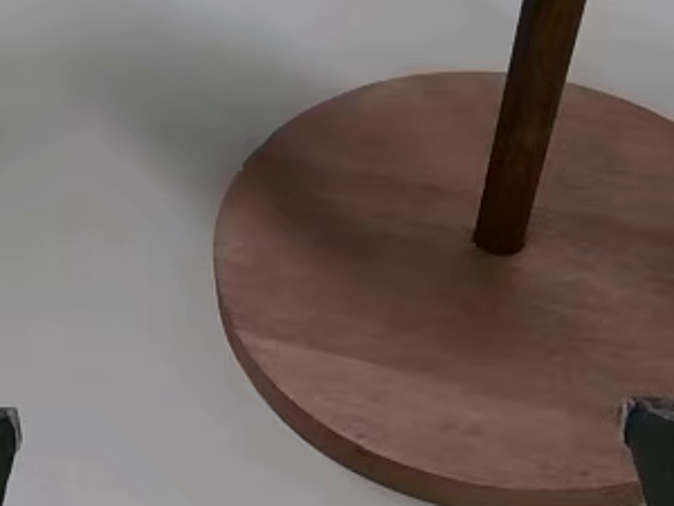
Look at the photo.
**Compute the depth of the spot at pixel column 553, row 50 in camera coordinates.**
0.192 m or so.

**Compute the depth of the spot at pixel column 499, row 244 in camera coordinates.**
0.220 m or so.

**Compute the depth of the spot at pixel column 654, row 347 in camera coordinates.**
0.204 m or so.

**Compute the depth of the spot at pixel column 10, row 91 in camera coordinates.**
0.276 m or so.

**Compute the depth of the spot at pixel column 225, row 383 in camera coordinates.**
0.202 m or so.

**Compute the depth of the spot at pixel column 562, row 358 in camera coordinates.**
0.201 m or so.

